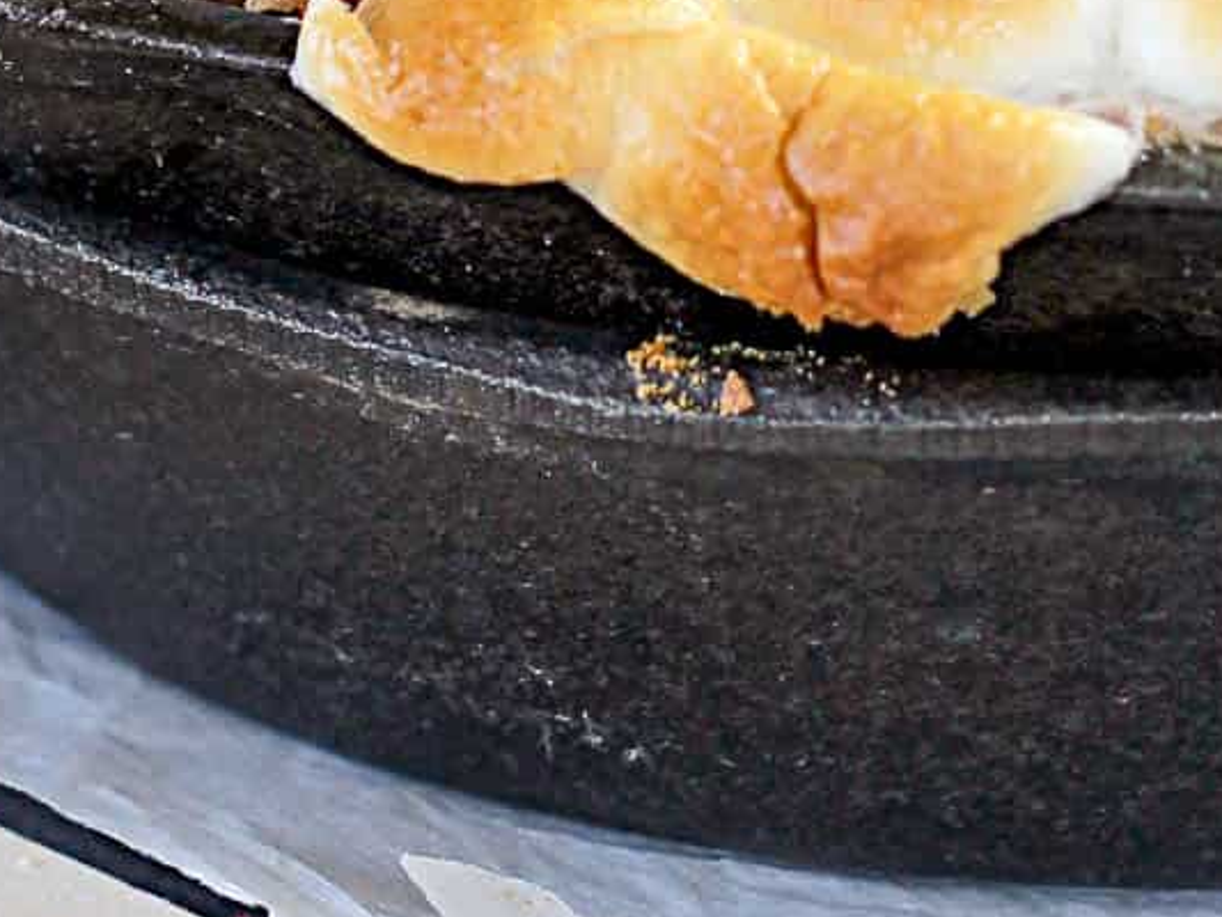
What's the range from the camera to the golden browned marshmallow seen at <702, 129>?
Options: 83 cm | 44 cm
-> 44 cm
